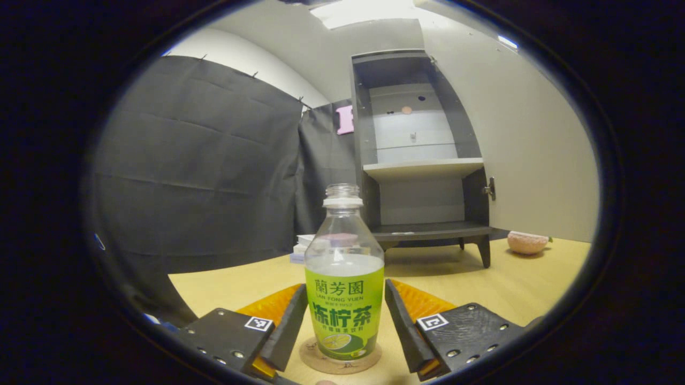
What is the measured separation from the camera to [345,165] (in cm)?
116.5

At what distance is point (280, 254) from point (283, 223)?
0.781 ft

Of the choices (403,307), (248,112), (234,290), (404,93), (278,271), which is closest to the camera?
(403,307)

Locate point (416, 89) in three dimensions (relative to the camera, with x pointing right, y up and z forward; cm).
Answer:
(40.7, 65.0, 69.6)

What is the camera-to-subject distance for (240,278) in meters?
0.368

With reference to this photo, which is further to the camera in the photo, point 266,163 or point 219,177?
point 266,163

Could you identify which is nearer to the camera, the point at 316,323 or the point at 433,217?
the point at 316,323

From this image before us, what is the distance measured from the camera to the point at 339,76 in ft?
6.671

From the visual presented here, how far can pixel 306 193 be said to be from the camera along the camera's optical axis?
1184mm

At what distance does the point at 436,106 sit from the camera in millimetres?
655

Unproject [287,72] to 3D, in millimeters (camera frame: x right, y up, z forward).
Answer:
(-725, 1886, 1663)

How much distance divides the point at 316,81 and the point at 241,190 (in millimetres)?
2368

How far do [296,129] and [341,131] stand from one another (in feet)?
1.316

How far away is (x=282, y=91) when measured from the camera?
1217 mm

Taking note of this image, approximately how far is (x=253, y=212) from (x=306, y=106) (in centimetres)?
132.5

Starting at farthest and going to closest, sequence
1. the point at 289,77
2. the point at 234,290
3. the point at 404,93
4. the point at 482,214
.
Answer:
the point at 289,77
the point at 404,93
the point at 482,214
the point at 234,290

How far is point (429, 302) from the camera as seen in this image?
0.087 metres

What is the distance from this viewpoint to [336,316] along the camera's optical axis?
9.9 centimetres

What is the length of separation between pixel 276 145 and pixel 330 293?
1.247 metres

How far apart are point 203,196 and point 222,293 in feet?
2.201

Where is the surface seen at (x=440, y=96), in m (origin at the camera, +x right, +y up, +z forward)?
(0.493, 0.557, 0.611)

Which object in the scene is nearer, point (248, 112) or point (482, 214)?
point (482, 214)

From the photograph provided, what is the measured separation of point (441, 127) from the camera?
64.4 cm
